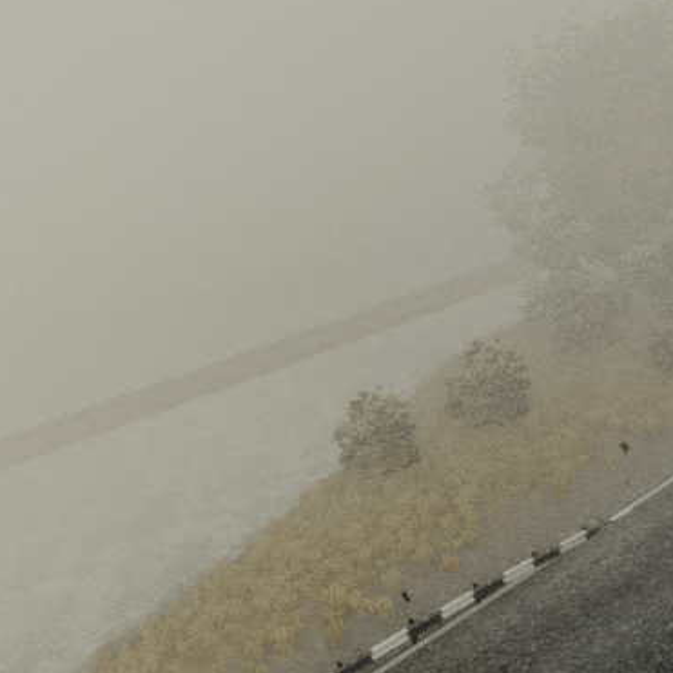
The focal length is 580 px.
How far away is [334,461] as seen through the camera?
81.2ft

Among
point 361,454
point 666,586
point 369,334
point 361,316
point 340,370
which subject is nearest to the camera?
point 666,586

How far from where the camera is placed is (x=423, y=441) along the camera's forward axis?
77.4 ft

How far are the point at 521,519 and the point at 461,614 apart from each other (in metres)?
4.63

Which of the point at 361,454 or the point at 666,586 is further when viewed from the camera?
the point at 361,454

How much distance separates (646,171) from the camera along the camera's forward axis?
31.9 metres

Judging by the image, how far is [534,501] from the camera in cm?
1803

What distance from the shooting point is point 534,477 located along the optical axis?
1978 centimetres

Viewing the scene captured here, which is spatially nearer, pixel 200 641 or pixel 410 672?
pixel 410 672

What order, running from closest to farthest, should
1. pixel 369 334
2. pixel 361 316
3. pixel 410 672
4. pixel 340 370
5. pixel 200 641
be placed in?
pixel 410 672
pixel 200 641
pixel 340 370
pixel 369 334
pixel 361 316

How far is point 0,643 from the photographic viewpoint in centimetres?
1638

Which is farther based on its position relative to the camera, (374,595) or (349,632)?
(374,595)

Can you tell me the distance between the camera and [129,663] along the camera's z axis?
14.1 metres

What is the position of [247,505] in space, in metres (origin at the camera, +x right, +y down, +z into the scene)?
(-3.61, 6.87, 22.47)

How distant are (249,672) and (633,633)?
8.34 meters

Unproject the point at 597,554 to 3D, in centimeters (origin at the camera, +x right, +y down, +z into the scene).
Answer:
(650, 559, 1511)

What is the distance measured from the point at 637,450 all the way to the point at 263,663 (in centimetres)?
1416

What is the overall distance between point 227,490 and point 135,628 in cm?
886

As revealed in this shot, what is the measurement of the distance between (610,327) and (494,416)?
8487mm

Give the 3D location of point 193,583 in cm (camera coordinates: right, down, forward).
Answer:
(-464, 804, 1753)
